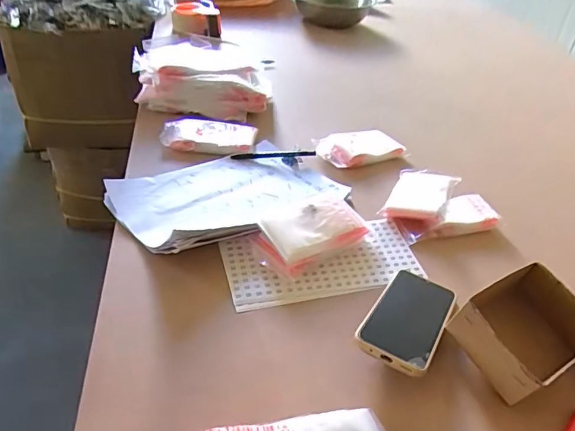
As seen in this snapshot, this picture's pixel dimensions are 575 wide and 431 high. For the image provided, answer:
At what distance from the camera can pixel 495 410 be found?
1.442 ft

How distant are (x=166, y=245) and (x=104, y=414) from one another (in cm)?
19.6

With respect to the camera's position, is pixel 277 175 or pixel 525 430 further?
pixel 277 175

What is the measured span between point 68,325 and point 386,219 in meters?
1.129

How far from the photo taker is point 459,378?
17.98 inches

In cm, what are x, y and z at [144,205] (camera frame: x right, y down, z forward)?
(-19.5, -1.3, 65.2)

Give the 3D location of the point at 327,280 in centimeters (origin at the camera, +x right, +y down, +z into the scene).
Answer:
(5.0, 8.0, 57.5)

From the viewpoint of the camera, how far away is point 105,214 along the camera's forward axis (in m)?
1.611

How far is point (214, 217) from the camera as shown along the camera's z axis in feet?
2.184

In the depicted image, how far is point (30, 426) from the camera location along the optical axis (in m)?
1.170

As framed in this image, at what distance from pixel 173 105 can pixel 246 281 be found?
48.4 centimetres

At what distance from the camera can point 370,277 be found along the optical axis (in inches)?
23.13

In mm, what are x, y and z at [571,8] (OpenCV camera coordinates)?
(823, -600, 1351)

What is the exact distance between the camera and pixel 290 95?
3.962 feet

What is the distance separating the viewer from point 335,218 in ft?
1.998

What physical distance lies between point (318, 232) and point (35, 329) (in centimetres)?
117.9

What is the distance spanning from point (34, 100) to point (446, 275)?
48.34 inches

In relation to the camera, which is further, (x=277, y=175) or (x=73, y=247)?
(x=73, y=247)

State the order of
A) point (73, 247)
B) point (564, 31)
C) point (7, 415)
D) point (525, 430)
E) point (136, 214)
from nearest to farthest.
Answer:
point (525, 430), point (136, 214), point (7, 415), point (564, 31), point (73, 247)

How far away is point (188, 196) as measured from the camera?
0.688m

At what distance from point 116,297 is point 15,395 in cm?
95.5

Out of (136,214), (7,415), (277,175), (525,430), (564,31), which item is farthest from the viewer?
(564,31)

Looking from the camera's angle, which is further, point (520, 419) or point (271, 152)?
point (271, 152)
